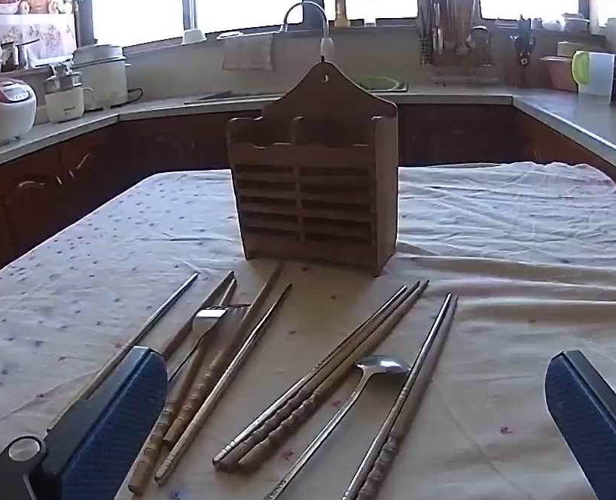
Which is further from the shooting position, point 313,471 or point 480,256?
point 480,256

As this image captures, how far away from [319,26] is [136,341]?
1.880 metres

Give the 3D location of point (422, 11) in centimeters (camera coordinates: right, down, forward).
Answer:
(43.2, -92.4, 159.1)

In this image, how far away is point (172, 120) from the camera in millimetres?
1590

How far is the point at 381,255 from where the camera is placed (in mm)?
415

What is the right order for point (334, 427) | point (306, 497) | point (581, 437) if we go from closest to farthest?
point (581, 437), point (306, 497), point (334, 427)

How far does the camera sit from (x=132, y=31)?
2.214 metres

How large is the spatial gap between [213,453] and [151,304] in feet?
0.620

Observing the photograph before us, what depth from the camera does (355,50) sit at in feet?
6.057

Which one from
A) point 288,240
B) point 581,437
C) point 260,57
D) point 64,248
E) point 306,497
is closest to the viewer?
point 581,437

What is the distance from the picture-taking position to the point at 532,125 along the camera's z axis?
3.568ft

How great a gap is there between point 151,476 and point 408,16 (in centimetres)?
213.8

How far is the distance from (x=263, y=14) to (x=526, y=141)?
4.906 feet

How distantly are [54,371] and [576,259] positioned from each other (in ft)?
1.510

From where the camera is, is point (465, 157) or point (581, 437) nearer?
point (581, 437)

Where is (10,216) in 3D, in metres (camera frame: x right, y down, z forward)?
(-0.863, -0.079, 1.141)

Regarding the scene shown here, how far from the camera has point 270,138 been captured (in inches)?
18.30

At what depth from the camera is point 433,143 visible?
143.2 centimetres

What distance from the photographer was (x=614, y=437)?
0.067m

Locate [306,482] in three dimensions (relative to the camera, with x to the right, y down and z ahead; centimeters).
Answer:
(-0.3, 11.7, 21.2)

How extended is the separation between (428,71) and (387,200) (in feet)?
5.292

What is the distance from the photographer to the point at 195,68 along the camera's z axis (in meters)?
2.048

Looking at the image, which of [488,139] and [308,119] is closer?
[308,119]
